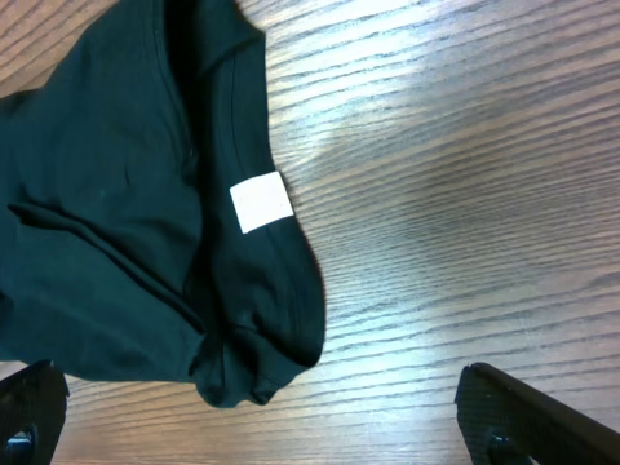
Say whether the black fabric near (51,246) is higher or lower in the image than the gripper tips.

higher

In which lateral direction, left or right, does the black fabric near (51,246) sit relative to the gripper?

left

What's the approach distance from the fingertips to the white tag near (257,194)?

145 mm

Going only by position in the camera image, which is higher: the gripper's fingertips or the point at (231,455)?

the gripper's fingertips

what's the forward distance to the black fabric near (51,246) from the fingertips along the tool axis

159 mm

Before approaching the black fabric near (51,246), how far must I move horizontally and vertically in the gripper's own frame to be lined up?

131 mm left; 45 mm down

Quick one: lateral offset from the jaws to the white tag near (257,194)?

3 mm left

